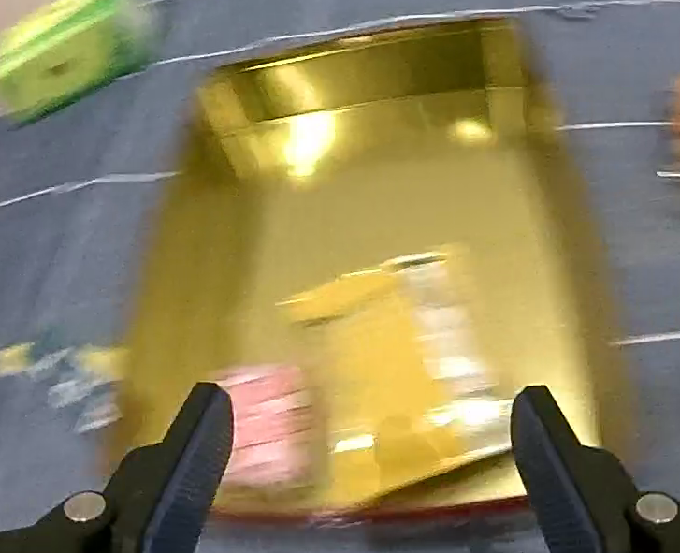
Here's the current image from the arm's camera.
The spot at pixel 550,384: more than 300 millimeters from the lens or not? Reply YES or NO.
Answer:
NO
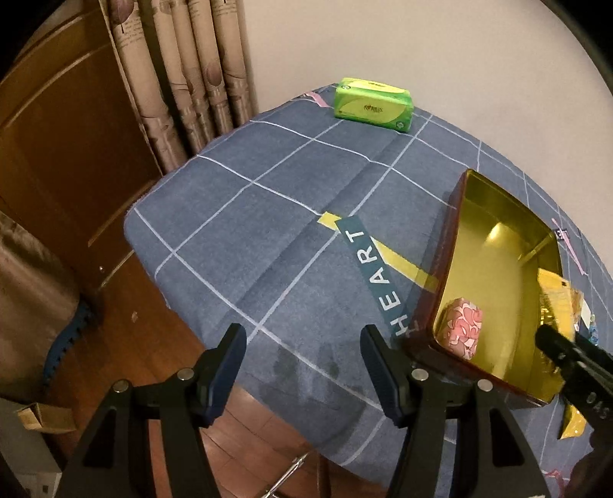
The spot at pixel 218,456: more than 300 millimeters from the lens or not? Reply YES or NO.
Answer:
YES
